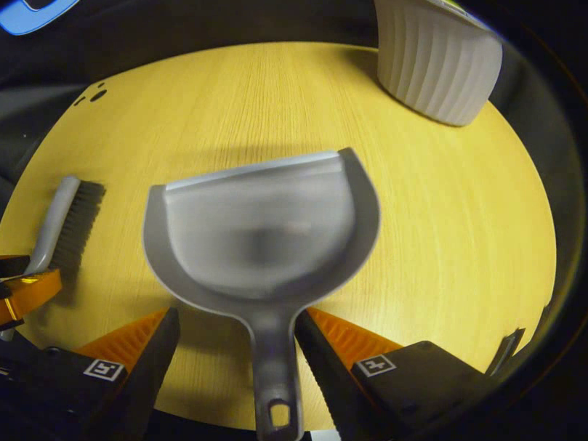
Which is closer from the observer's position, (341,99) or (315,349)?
(315,349)

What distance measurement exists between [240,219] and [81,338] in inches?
8.52

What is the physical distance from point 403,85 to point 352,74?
0.09 meters

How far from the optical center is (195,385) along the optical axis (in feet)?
0.42

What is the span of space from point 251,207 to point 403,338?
6.82 inches

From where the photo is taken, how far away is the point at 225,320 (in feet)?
0.49

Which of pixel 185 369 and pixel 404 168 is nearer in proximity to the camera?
pixel 185 369

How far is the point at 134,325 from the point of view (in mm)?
93

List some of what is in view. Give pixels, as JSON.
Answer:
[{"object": "dustpan", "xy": [262, 237]}, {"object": "white ribbed garbage bin", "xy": [437, 66]}]

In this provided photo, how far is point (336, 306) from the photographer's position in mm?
158

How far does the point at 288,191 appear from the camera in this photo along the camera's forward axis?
0.18 meters

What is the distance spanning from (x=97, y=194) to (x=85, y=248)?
70 millimetres

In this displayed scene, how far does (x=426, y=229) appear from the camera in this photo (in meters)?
0.18

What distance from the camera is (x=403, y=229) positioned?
0.18 meters

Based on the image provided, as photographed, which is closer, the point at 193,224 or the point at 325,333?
the point at 325,333

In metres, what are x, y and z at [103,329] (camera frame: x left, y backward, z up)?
(0.163, -0.136, -0.120)

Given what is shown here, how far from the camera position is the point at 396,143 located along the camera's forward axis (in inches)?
8.56

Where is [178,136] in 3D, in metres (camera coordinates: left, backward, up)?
(0.125, -0.222, 0.109)
